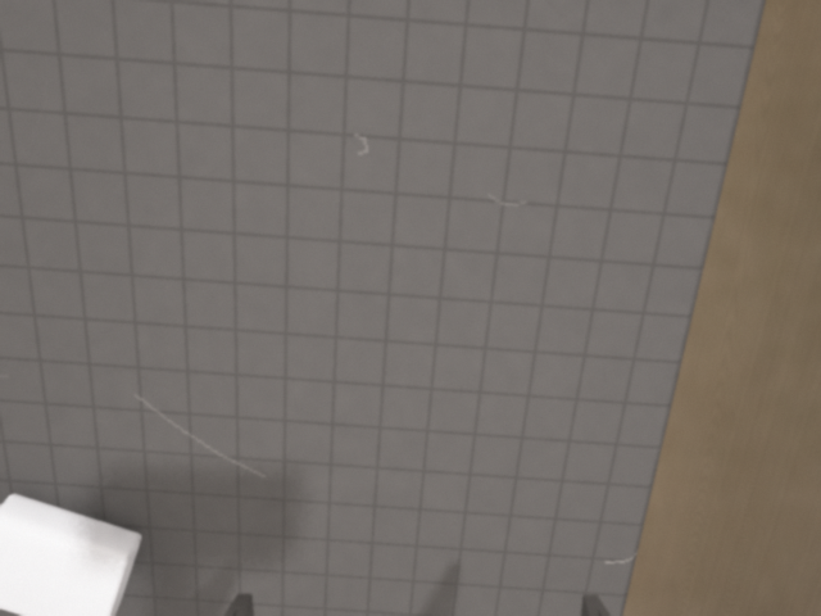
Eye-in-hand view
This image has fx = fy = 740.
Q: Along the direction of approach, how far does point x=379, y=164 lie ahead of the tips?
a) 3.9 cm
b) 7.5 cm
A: b)
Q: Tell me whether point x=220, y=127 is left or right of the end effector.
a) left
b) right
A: a)
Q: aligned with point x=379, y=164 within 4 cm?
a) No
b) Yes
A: a)
